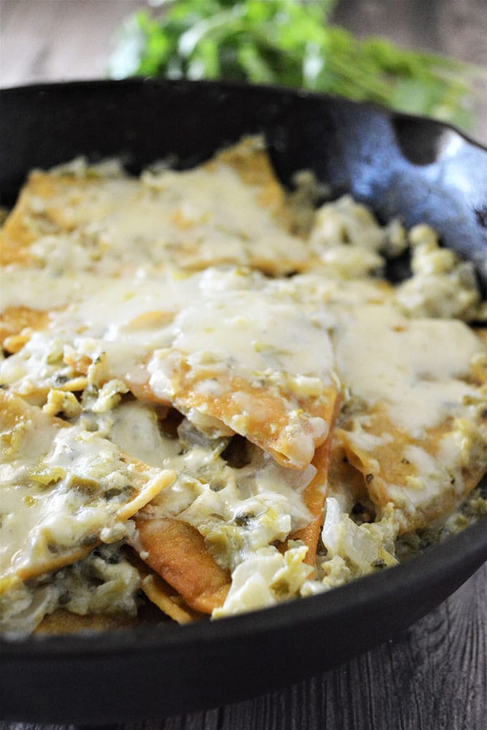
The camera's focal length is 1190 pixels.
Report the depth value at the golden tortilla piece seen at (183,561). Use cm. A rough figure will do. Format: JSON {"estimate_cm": 35}
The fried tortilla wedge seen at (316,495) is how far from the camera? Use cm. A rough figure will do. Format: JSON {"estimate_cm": 37}
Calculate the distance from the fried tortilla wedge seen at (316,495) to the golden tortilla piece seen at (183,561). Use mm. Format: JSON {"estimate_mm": 48}
